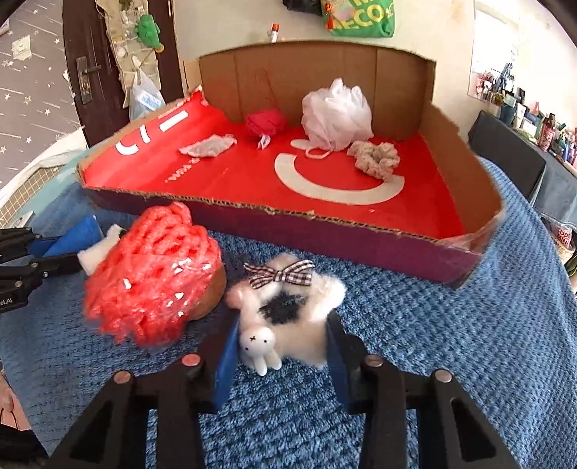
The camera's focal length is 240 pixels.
the red netted ball at 151,281 camera range: 8.3 centimetres.
larger camera distance the white sachet at 208,147 or the cardboard tray at 320,234: The white sachet.
farther item, the small bunny at 258,343 vs the spot at 246,208: The spot at 246,208.
the red yarn ball at 265,122 camera distance: 28.8 centimetres.
closer one (the beige scrunchie at 375,159, the spot at 332,143): The beige scrunchie at 375,159.
estimated depth of the spot at 129,349: 10.6 centimetres.
measured depth of the spot at 303,279: 11.8 centimetres.
the spot at 420,174 distance to camera: 22.2 centimetres.
